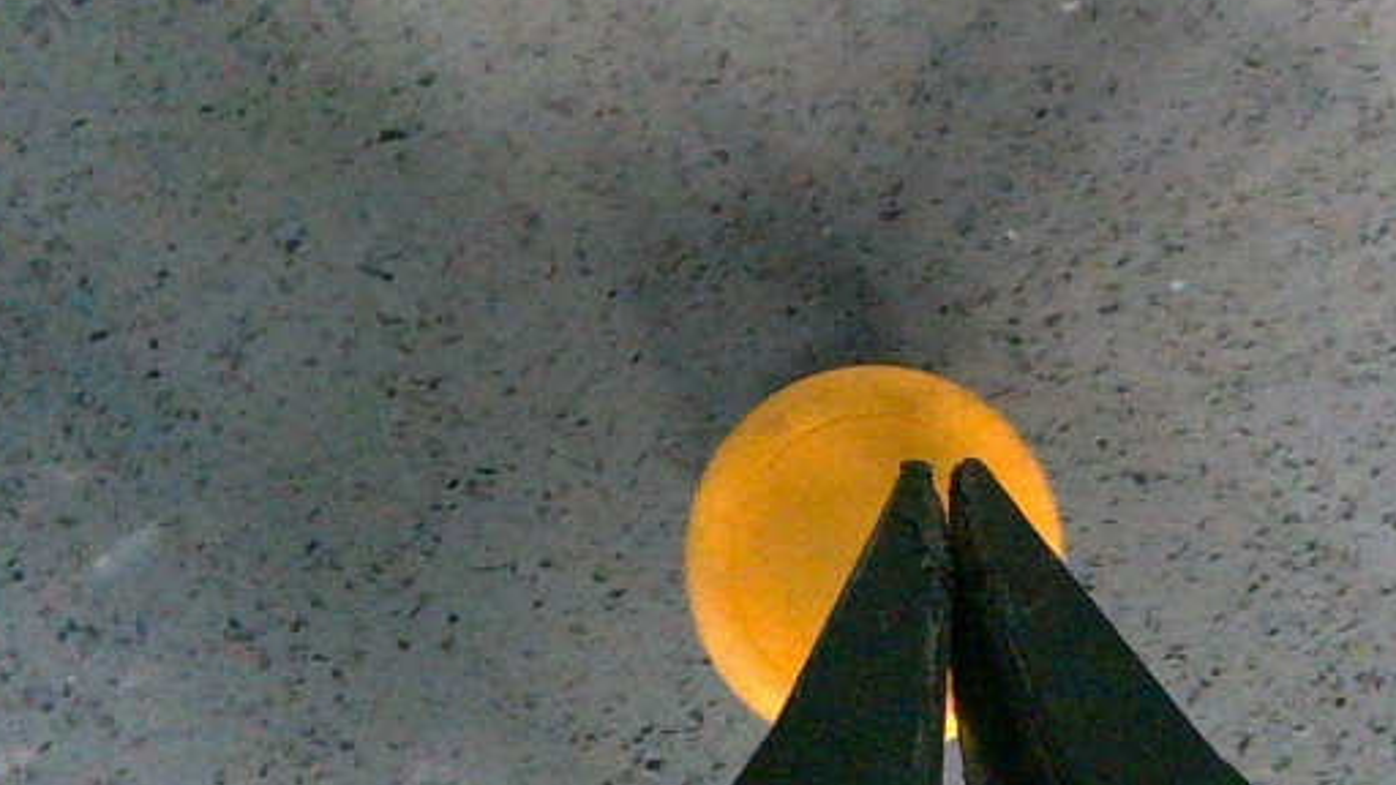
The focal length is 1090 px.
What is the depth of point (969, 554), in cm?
8.5
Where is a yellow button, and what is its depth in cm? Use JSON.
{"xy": [797, 483], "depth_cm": 10.6}
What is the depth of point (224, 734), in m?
0.163
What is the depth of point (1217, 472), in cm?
17.6
